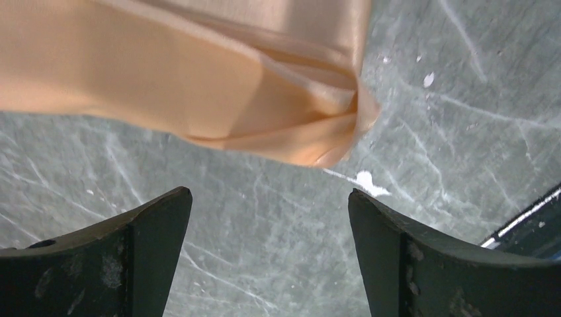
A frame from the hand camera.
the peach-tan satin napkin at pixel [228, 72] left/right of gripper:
Left.
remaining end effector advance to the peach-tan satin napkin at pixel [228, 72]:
60 mm.
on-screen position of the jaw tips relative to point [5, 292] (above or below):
Above.
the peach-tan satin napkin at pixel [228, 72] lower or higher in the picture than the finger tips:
Higher.
